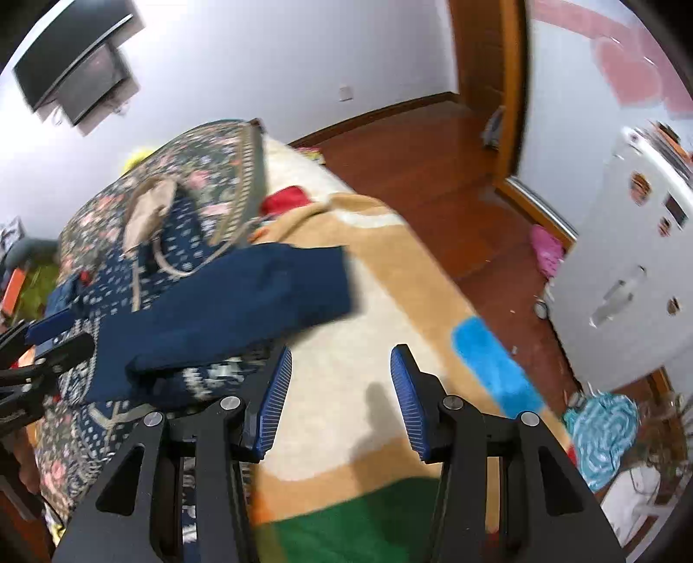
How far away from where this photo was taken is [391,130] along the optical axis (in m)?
1.381

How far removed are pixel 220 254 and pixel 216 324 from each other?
3.83 inches

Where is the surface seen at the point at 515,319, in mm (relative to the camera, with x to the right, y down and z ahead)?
(539, 101, 675)

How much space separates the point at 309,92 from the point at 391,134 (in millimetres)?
539

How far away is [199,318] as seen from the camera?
0.754 feet

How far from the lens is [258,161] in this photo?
1.615 feet

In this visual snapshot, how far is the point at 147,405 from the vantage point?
7.96 inches

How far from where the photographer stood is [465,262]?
826 mm

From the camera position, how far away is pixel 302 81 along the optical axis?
3.766ft

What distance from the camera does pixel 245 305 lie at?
8.76 inches

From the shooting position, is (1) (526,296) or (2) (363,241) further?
(1) (526,296)

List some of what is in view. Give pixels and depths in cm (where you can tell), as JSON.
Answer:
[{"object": "sleeve", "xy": [242, 294], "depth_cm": 23.1}, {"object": "teal cloth", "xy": [606, 433]}, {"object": "white cabinet", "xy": [627, 260]}, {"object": "red cloth", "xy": [286, 198], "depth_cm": 42.0}]

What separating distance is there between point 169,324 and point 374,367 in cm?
20.7

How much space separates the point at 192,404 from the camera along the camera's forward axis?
0.200 metres

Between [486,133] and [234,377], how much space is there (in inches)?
56.95

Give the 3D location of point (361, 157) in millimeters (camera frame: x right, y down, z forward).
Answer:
(123, -678, 1281)

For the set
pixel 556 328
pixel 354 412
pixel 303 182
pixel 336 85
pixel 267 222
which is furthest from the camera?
pixel 336 85

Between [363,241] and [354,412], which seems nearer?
[354,412]
